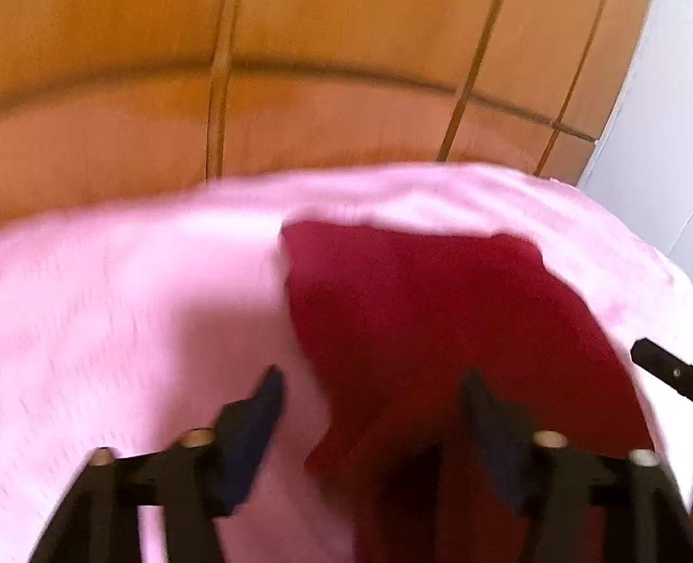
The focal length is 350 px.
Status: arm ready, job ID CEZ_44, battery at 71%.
Which is at less depth: pixel (143, 372) or pixel (591, 84)? -> pixel (143, 372)
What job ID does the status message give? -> The job ID is CEZ_44.
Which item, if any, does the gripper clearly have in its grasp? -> Nothing that can be clearly seen
Work out how far the pink cloth seen at (89, 314) is from the camera's viewpoint. Answer in meters. -> 0.195
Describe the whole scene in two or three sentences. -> A dark red piece of fabric lies on a surface covered with pink cloth. Behind it is a brown, wood-like panel divided by darker lines, with a pale wall to the right. Dark gripper parts are blurred in the foreground, and a small black object sits at the right edge.
camera to pixel (195, 74) distance pls
Answer in meters. -> 0.289
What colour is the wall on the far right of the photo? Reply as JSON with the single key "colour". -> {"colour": "white"}
